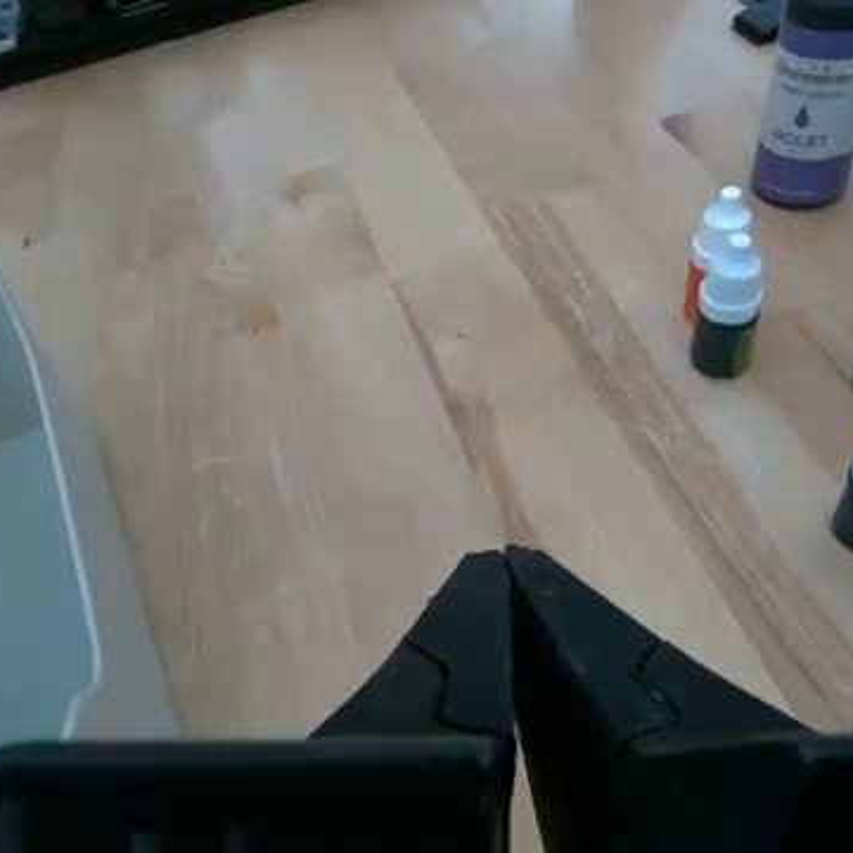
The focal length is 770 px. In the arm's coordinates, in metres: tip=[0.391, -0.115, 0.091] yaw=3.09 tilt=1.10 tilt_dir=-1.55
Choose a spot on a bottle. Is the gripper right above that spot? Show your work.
Bottle: at (811, 122)
Going straight down, the gripper lands at: (523, 790)
Error right in the picture ≈ 0.119 m
Error up in the picture ≈ 0.199 m
Picture right, in the arm's axes = (cos(yaw), sin(yaw)) = (cos(3.09), sin(3.09)) = (-0.999, 0.052)
Picture up, in the arm's axes = (-sin(yaw), cos(yaw)) = (-0.052, -0.999)
Move = error right * picture right + error up * picture up = 0.119 * (-0.999, 0.052) + 0.199 * (-0.052, -0.999) = (-0.129, -0.193) m
Goal = tip + move = (0.391, -0.115) + (-0.129, -0.193) = (0.262, -0.308) m
Distance to move = sqrt((-0.129)^2 + (-0.193)^2) = 0.232 m
Lined up (within 0.02 m)? 0.232 >= 0.02, so no
